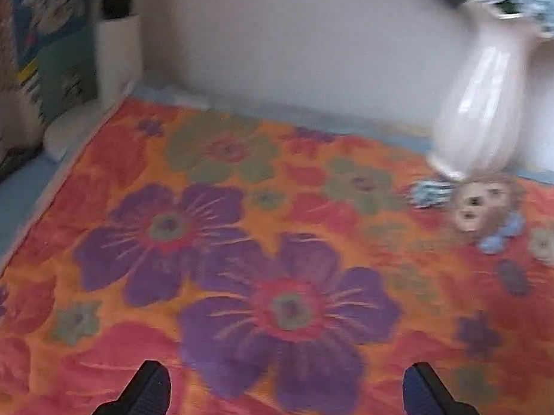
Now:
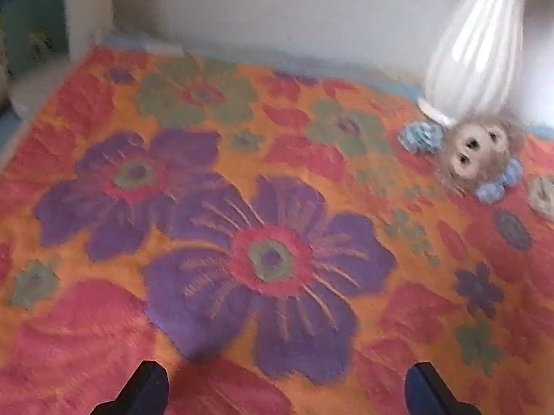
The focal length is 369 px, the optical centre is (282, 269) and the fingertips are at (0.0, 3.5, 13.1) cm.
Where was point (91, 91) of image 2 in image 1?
[123, 143]
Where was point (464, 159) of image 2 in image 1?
[468, 215]
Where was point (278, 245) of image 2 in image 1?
[296, 297]
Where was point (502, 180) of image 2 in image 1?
[504, 232]
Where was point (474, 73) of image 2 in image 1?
[480, 128]
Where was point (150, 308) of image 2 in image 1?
[183, 350]
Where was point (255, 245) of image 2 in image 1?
[276, 297]
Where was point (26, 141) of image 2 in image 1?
[63, 187]
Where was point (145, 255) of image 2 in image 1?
[179, 303]
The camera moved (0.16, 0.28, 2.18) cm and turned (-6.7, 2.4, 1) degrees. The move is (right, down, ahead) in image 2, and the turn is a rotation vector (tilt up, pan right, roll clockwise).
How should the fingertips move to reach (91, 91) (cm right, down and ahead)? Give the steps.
Match in image 1: (123, 143)
Lens distortion: too large to triangulate
Depth ≈ 22.4 cm
Right of the camera ≈ -14.2 cm
Down from the camera ≈ -13.2 cm
From the fingertips = (right, down, depth) - fingertips = (-14.2, -13.2, 22.4) - (0.0, 3.5, 13.1) = (-14.2, -16.7, 9.3) cm
If I closed now, would that point be between the fingertips? no
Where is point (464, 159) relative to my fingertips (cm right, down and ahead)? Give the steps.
Match in image 1: (468, 215)
Lens distortion: too large to triangulate
Depth ≈ 20.0 cm
Right of the camera ≈ 11.2 cm
Down from the camera ≈ -6.8 cm
From the fingertips = (right, down, depth) - fingertips = (11.2, -6.8, 20.0) - (0.0, 3.5, 13.1) = (11.2, -10.3, 6.9) cm
If I closed now, would that point be between the fingertips? no
